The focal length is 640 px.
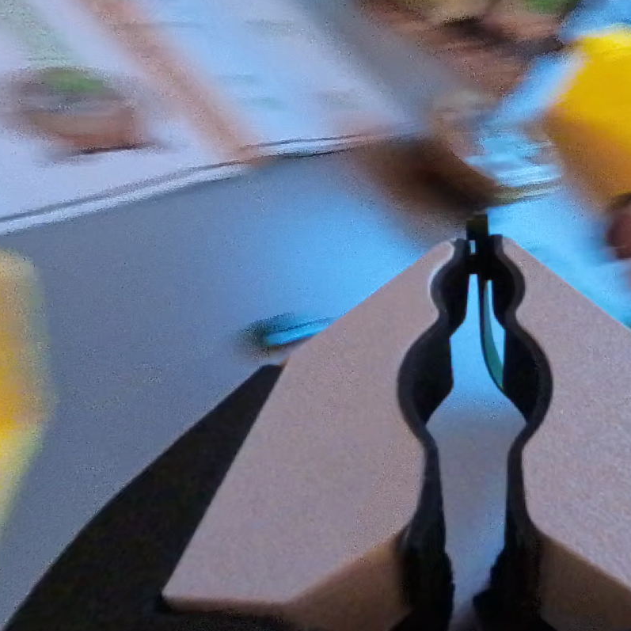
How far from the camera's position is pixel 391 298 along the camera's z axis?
0.11m

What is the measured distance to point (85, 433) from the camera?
10.22 inches

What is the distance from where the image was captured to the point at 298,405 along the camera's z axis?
3.64 inches

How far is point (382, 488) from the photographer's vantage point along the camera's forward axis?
3.04 inches

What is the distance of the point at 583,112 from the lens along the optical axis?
66.4 centimetres

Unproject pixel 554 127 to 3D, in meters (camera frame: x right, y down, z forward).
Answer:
(0.274, -0.215, 0.671)

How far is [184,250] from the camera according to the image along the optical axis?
0.33 metres

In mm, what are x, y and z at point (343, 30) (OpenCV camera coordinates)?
(32, -244, 552)

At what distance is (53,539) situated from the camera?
235 mm

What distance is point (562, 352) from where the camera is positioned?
0.09 meters

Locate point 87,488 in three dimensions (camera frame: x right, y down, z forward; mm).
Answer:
(-71, 59, 248)

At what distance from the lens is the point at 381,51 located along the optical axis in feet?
1.86
